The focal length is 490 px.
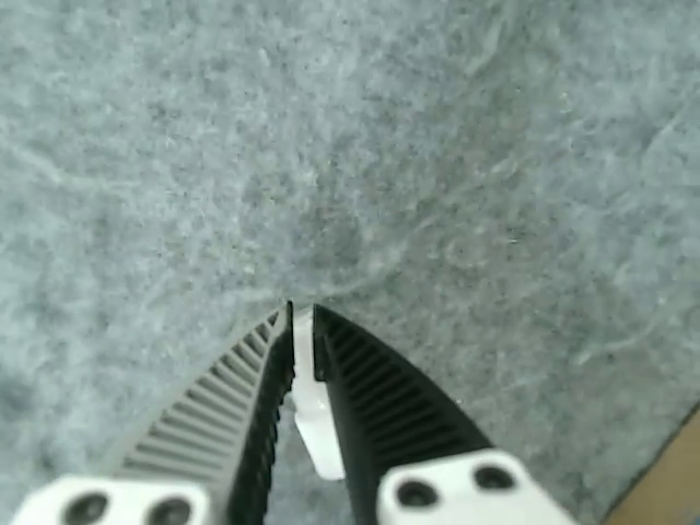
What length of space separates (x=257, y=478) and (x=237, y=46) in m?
0.118

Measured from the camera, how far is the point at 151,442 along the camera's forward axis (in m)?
0.089

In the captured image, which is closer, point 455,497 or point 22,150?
point 455,497

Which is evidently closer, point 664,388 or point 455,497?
point 455,497

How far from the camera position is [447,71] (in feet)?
0.501

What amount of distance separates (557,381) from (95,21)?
0.187 m

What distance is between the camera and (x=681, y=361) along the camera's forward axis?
0.178m

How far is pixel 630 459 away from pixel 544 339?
6.1cm

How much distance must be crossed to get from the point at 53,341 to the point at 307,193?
9.5 centimetres

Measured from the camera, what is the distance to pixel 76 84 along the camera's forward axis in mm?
144

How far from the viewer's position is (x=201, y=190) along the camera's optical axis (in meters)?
0.154

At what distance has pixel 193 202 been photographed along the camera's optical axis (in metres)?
0.155

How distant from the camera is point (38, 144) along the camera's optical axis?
14.7 cm

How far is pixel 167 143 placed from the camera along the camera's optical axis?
150 mm

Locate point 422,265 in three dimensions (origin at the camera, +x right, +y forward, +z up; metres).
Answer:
(0.025, 0.165, 0.000)

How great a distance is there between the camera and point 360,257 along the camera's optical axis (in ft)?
0.535

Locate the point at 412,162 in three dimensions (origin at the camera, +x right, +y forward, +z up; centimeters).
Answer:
(2.0, 15.8, 3.3)

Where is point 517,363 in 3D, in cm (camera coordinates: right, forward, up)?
(5.9, 17.4, -3.4)

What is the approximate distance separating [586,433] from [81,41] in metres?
0.211

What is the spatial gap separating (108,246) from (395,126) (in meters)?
0.097

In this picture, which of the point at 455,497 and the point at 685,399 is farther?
the point at 685,399
